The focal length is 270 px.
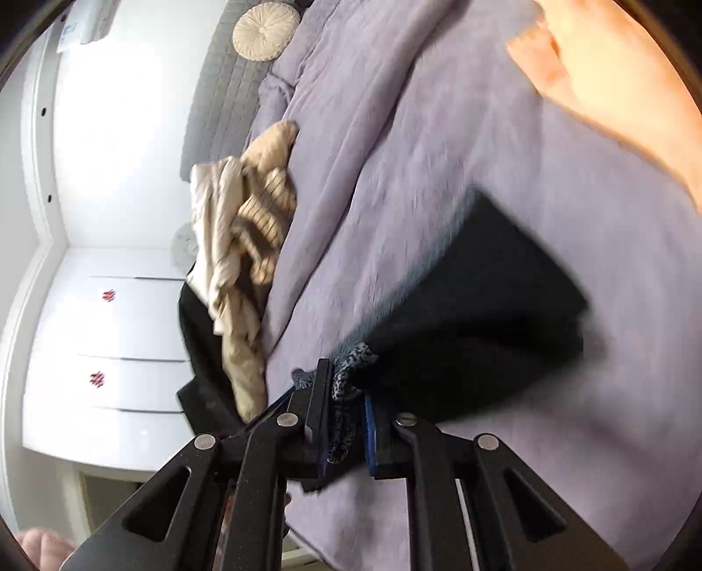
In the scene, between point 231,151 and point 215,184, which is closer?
point 215,184

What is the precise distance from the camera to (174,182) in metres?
1.63

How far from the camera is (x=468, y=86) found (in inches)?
6.89

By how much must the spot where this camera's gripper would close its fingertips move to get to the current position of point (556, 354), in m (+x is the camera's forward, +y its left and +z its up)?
(0.004, -0.134, 0.002)

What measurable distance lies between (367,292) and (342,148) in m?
0.20

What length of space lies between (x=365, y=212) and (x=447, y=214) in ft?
0.42

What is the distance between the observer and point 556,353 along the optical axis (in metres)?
0.13

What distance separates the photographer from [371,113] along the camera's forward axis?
0.27 meters

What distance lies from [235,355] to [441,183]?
61.1cm

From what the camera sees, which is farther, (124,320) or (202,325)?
(124,320)

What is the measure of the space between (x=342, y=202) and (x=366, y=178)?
0.192 ft

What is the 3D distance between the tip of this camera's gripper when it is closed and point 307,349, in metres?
0.37

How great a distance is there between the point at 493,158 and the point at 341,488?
46.9 cm

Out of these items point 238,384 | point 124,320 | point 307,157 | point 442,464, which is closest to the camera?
point 442,464

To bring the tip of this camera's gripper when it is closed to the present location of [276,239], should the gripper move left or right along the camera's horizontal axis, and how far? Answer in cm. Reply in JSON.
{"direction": "left", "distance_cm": 16.1}

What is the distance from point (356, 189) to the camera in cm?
34.8

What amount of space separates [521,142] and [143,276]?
239.0 cm

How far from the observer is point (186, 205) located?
1.84 m

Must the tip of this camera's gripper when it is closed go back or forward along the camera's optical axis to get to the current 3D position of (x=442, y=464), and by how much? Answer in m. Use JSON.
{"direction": "back", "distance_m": 0.071}

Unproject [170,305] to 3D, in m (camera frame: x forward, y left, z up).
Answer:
(1.725, 1.326, -0.039)

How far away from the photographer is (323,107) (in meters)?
0.44

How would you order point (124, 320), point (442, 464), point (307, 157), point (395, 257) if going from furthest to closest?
point (124, 320), point (307, 157), point (395, 257), point (442, 464)

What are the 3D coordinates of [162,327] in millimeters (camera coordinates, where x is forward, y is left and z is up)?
(1608, 1320, -191)

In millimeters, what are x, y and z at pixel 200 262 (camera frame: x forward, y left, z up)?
(640, 391, 100)

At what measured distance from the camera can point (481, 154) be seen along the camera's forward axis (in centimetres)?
18.3

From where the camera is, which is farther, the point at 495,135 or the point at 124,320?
the point at 124,320

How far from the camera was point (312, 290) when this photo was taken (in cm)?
47.5
